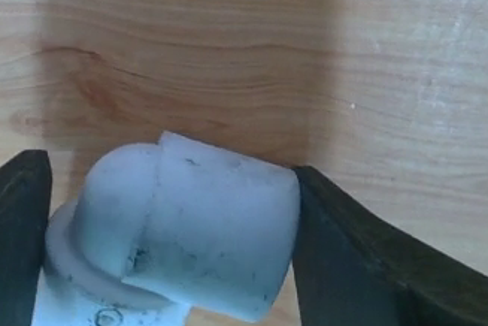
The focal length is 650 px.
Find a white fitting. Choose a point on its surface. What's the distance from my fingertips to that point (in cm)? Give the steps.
Where the fingertips would meet: pixel (169, 172), depth ≈ 14.9 cm
White fitting: pixel (172, 238), depth ≈ 12.1 cm
Ahead = object depth − fingertip depth = 12.1 − 14.9 = -2.8 cm
Right of the fingertips ≈ 0.1 cm
Down from the fingertips ≈ 0.9 cm
Distance = √(ahead² + right² + down²) = √((-2.8)² + 0.1² + 0.9²) = 2.9 cm
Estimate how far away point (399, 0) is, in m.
0.13
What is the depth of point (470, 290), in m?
0.08
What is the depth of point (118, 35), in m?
0.14
